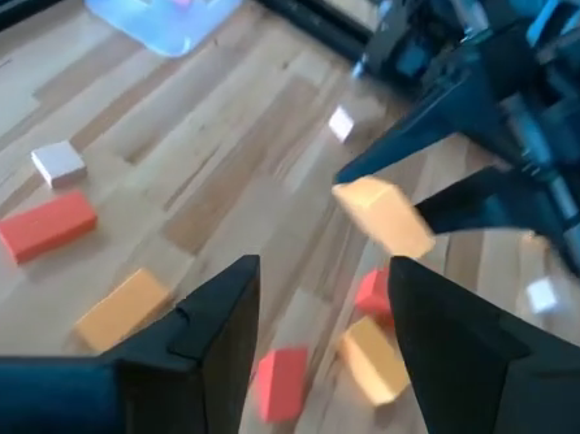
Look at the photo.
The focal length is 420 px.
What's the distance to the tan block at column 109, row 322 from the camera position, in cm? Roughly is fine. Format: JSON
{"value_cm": 29}

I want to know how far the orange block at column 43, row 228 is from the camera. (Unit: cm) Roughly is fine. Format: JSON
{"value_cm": 30}

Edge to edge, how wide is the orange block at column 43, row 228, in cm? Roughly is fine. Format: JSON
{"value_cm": 3}

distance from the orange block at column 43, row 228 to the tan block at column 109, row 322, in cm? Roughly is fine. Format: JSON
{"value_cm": 9}

